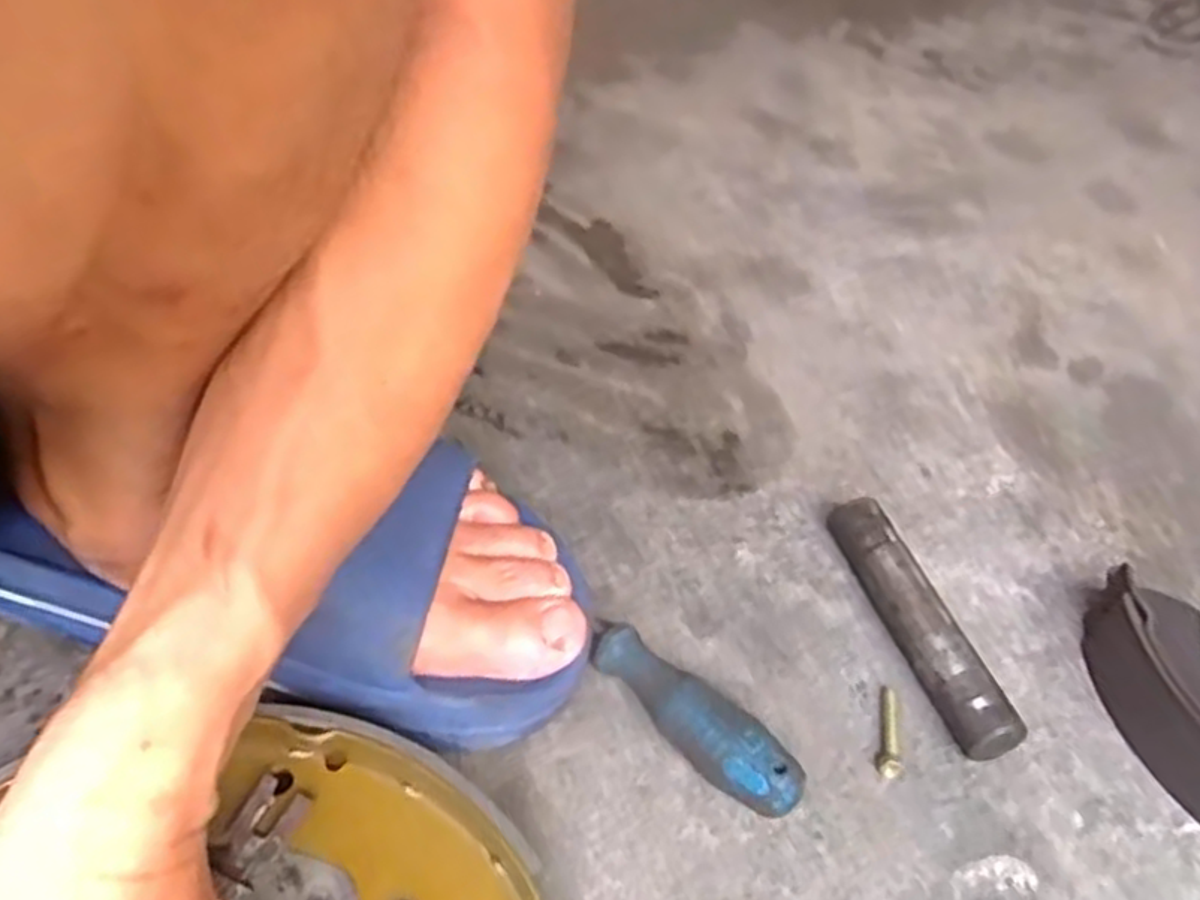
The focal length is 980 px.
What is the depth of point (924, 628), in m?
0.411
